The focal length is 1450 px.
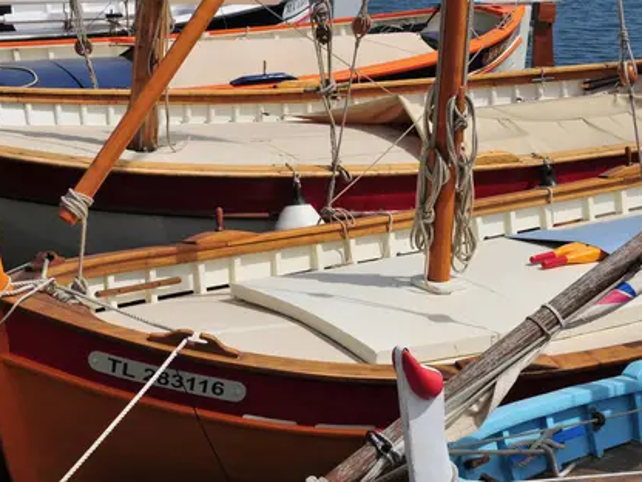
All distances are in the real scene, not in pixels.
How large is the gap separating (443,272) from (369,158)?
420 centimetres

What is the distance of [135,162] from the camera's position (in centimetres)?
1427

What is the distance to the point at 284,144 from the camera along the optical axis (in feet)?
49.8

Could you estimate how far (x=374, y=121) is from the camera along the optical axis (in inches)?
617

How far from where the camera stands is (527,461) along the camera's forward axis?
27.8 ft

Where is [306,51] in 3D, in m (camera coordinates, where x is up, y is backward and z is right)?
(2.60, -20.00, -0.20)

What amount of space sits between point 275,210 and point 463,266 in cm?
395

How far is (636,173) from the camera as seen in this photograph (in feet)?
44.6

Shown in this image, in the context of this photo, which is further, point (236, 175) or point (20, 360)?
point (236, 175)

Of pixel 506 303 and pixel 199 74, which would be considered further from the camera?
pixel 199 74

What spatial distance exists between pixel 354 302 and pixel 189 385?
1428mm

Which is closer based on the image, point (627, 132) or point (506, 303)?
point (506, 303)

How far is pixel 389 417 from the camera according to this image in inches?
384

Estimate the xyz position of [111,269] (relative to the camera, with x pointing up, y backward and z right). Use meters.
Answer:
(-0.22, -11.21, -1.60)

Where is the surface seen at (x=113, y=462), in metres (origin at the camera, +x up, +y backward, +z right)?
(-1.60, -10.54, -1.50)

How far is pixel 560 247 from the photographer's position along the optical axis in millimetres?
11221

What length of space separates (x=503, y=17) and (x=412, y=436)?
16.3 meters

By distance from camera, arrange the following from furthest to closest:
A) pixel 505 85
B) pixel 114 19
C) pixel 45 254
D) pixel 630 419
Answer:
pixel 114 19
pixel 505 85
pixel 45 254
pixel 630 419

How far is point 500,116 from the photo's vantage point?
15796 millimetres

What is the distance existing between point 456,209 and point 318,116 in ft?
19.5

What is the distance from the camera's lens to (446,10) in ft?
33.4

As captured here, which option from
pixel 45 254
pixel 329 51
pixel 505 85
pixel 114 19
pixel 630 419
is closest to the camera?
pixel 630 419

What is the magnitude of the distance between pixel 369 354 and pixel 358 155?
205 inches
